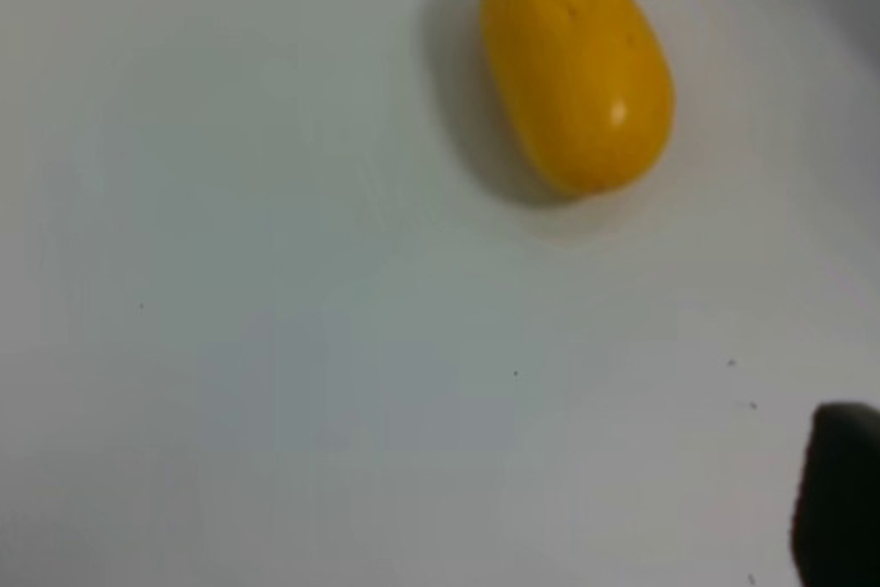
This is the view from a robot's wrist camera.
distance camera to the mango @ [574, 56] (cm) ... 36
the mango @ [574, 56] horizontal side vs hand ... right
